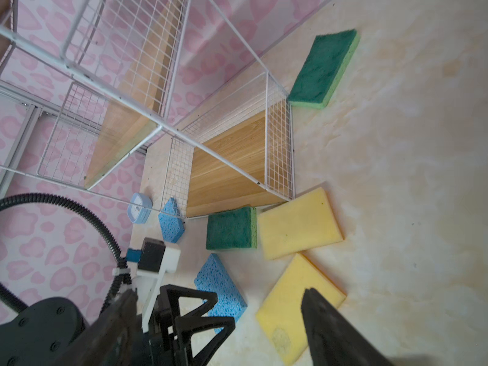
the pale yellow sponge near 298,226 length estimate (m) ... 0.116
